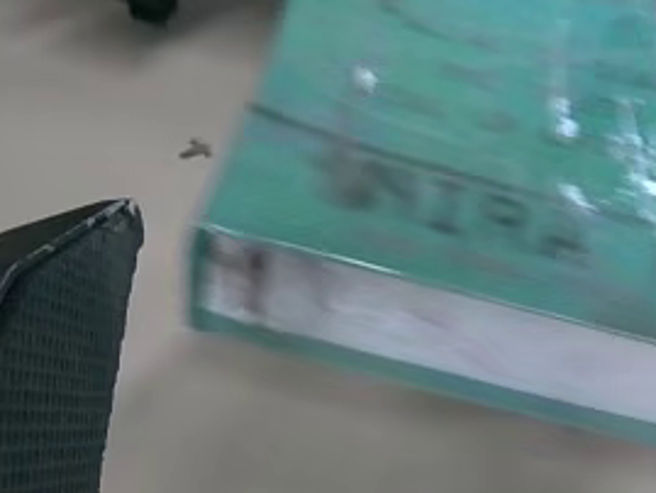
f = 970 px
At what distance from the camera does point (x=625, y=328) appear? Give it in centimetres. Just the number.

15.4

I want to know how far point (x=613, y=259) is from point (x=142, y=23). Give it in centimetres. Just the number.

16.9

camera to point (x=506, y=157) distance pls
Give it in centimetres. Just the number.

16.1

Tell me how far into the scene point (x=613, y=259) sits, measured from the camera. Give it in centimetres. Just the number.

15.0

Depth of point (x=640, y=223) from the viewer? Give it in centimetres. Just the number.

15.5

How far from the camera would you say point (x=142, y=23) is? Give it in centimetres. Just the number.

27.1

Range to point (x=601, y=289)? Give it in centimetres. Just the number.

14.9

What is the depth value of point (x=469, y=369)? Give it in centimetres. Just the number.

16.7

